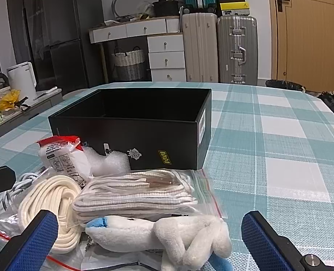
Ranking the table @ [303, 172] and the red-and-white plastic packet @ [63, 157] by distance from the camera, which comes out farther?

The table.

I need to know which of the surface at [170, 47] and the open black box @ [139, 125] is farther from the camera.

The surface at [170, 47].

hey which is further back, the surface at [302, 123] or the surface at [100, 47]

The surface at [100, 47].

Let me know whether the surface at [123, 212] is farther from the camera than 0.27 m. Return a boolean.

False

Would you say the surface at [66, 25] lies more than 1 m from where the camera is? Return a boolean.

True

